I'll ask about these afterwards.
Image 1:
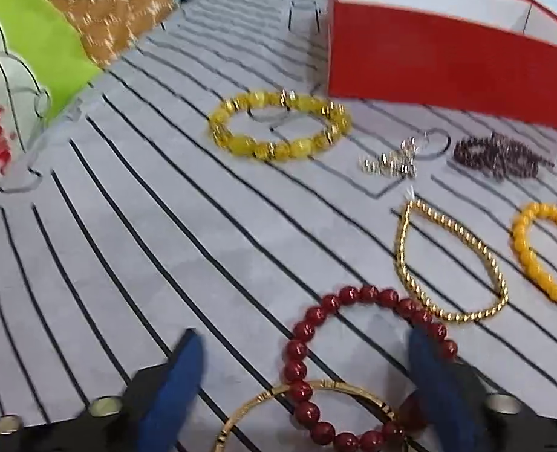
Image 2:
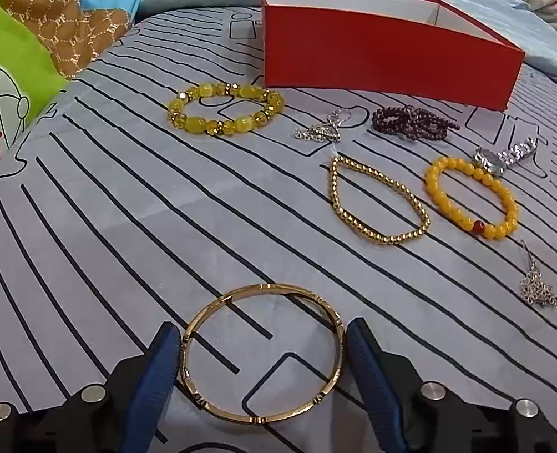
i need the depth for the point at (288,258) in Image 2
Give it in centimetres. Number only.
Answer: 14.9
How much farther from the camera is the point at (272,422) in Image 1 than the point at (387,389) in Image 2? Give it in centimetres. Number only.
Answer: 3.2
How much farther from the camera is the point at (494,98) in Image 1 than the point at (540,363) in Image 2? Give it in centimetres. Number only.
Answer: 9.1
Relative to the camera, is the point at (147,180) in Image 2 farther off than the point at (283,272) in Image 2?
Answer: yes
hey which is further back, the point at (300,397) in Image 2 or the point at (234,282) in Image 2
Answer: point at (234,282) in Image 2
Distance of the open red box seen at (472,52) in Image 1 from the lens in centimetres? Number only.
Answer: 18.4
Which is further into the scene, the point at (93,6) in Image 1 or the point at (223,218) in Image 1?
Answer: point at (93,6) in Image 1
